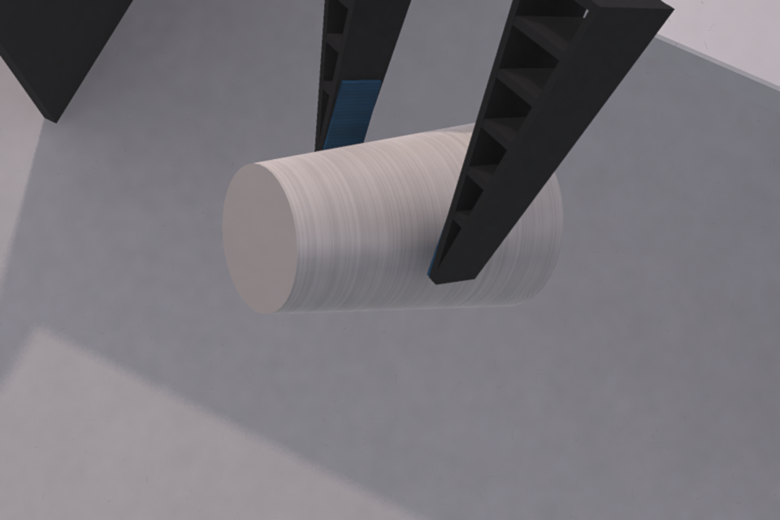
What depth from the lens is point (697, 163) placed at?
1645mm

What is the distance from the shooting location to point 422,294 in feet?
1.302

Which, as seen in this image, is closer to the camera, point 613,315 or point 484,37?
point 613,315

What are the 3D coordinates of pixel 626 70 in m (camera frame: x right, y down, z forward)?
(0.066, -0.053, 0.328)

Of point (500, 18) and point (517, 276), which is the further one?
point (500, 18)

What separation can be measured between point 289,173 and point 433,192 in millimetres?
49

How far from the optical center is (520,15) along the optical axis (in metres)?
0.327

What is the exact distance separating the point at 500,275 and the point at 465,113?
128.1 centimetres

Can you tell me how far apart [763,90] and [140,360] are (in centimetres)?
102.8

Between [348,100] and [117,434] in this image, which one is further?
[117,434]

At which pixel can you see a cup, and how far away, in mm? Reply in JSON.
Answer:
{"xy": [373, 231], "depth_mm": 374}

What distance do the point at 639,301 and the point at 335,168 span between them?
126.5 cm

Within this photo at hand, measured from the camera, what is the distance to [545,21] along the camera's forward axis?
32.9 centimetres

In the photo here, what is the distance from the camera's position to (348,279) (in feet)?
1.230

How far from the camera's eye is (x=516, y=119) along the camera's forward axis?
1.149ft

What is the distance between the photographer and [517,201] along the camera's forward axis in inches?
14.10

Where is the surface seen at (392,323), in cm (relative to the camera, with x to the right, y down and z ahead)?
(0.4, 8.6, 158.0)

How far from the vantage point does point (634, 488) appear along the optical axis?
4.977 ft
